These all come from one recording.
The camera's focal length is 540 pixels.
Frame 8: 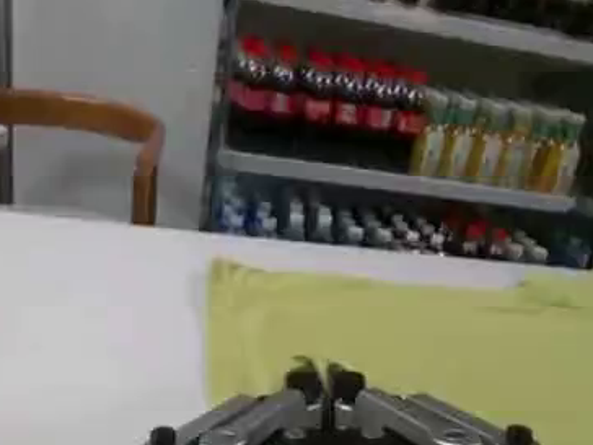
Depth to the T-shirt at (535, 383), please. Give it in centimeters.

33.1 cm

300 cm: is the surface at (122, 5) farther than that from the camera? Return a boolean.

False

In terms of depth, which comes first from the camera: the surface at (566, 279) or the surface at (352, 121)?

The surface at (566, 279)

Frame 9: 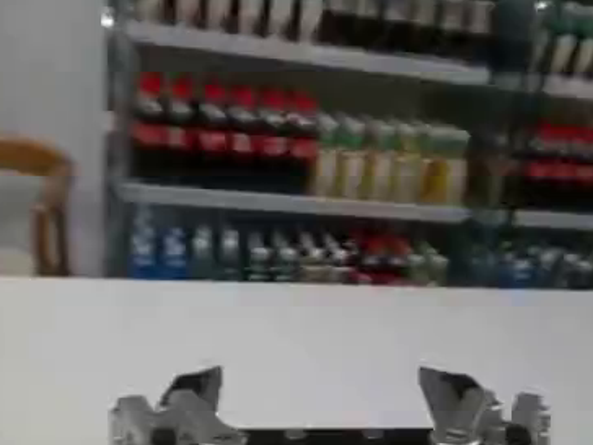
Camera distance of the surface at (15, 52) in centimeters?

165.1 cm

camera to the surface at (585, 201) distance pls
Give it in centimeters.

158.0 cm

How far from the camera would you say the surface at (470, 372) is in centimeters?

47.1 cm

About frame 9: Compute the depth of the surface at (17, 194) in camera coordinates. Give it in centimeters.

176.7 cm

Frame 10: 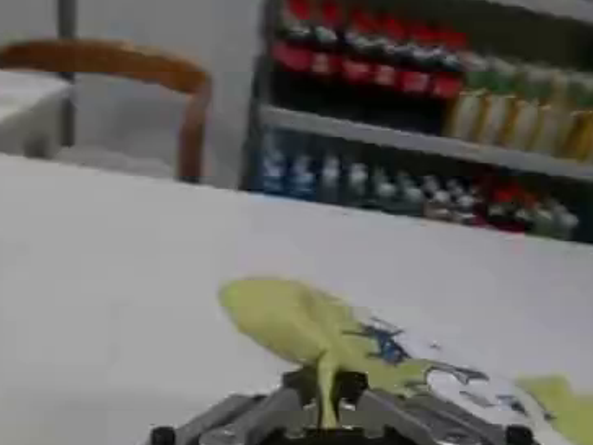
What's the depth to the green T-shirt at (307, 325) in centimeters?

36.7 cm

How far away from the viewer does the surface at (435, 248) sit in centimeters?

55.4 cm

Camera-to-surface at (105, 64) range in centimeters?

148.5 cm

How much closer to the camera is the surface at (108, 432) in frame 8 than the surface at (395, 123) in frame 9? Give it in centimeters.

122.6 cm

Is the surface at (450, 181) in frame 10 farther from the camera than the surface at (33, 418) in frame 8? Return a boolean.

True

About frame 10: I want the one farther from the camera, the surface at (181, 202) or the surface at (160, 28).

The surface at (160, 28)

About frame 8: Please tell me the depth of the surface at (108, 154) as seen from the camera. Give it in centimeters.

174.4 cm

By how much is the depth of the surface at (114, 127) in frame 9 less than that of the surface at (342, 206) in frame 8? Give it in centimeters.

34.7 cm

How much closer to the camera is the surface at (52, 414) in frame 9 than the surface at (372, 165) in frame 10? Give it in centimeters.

118.7 cm

